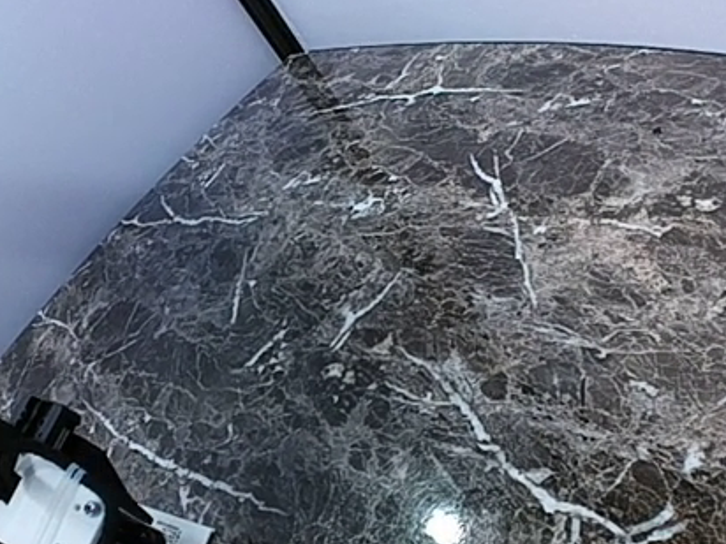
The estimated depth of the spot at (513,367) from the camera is 0.321 m.
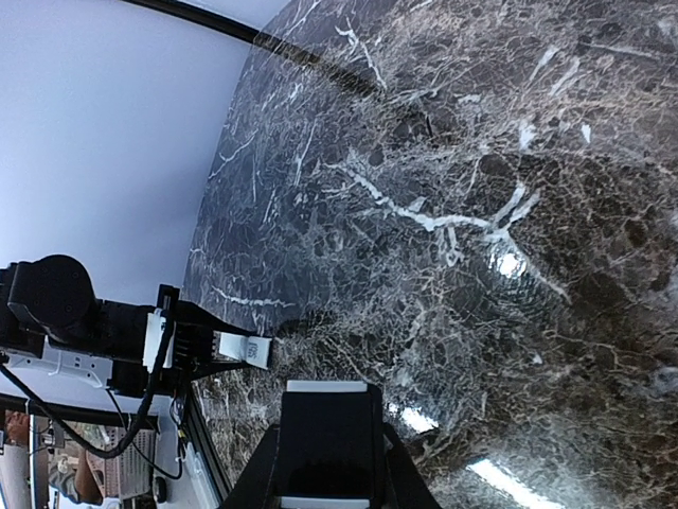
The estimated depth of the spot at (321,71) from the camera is 0.356 m.
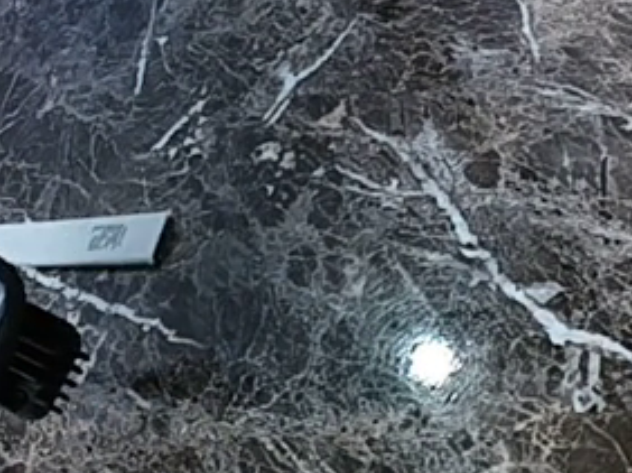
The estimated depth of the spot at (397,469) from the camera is 0.257 m.
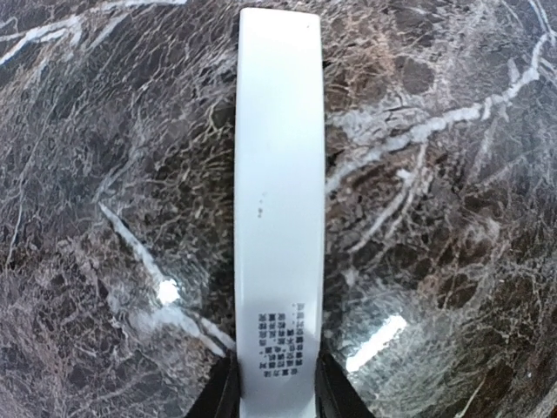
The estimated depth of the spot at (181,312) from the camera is 0.097 m.
